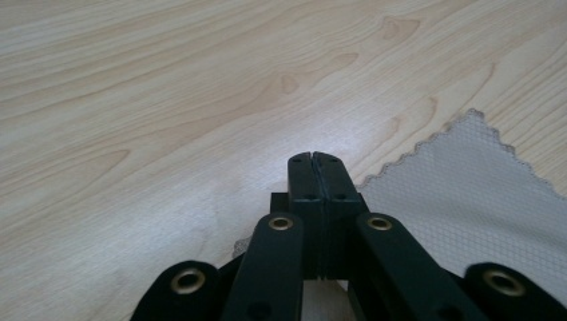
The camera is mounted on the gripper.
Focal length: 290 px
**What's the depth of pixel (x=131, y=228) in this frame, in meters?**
Approx. 0.145 m

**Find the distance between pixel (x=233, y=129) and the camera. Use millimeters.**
Approx. 175 mm

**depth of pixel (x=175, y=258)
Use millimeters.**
Approx. 141 mm

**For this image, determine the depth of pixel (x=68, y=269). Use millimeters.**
Approx. 135 mm

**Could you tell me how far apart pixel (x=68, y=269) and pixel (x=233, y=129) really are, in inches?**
Approx. 4.2 in

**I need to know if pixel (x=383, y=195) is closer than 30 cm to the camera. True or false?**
True

